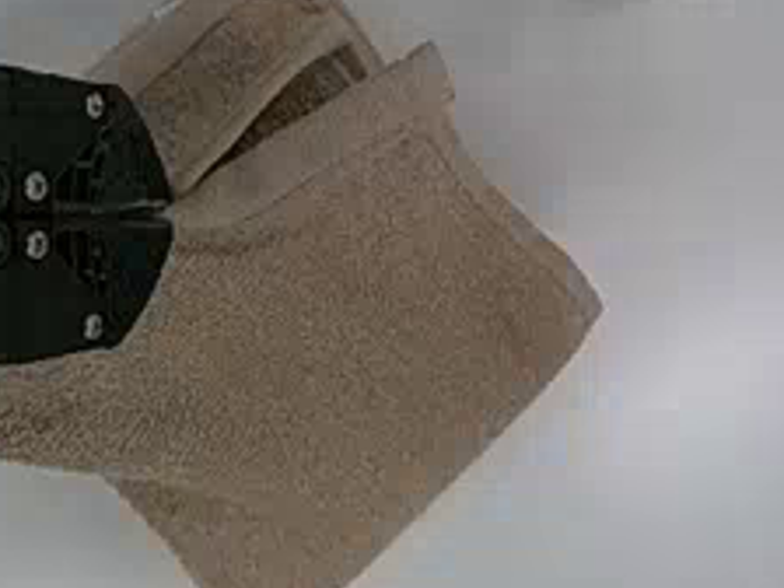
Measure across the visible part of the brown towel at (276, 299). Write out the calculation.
Real size ≈ 19.7 cm
Opposite edges: (137, 506), (437, 62)
Size in the image = sqrt((437 - 137)^2 + (506 - 62)^2) = 536 px
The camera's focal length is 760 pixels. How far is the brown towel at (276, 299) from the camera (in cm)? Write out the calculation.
Distance = focal length * real size / size in the image = 760 * 19.7 / 536 = 27.9 cm
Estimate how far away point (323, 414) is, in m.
0.296
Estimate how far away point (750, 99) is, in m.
0.396
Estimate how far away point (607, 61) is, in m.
0.362
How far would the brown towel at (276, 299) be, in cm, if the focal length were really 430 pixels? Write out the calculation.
Distance = focal length * real size / size in the image = 430 * 19.7 / 536 = 15.8 cm
